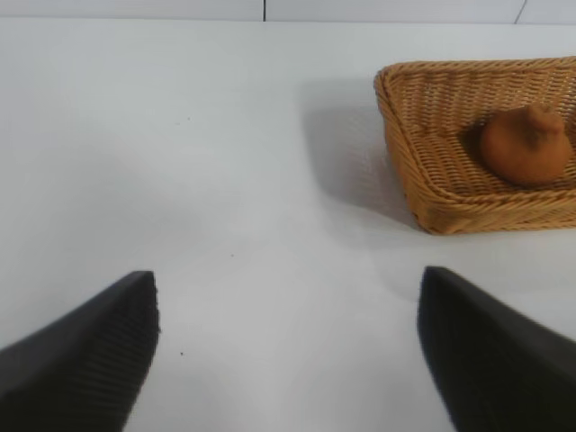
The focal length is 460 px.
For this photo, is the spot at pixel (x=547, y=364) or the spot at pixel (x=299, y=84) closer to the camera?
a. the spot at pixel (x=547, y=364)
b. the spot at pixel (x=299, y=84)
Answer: a. the spot at pixel (x=547, y=364)
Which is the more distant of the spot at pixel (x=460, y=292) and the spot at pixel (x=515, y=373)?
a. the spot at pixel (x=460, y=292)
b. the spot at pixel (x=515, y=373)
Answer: a. the spot at pixel (x=460, y=292)
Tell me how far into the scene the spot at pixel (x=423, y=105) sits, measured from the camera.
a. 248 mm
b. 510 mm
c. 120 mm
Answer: b. 510 mm
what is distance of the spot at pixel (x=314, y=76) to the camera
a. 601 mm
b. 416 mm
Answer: a. 601 mm
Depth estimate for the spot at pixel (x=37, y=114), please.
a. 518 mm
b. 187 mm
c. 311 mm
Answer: a. 518 mm
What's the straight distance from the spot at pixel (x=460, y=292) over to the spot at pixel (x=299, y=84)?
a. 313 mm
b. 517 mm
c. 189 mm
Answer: b. 517 mm
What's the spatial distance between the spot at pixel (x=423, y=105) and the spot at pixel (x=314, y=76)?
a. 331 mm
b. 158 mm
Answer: b. 158 mm
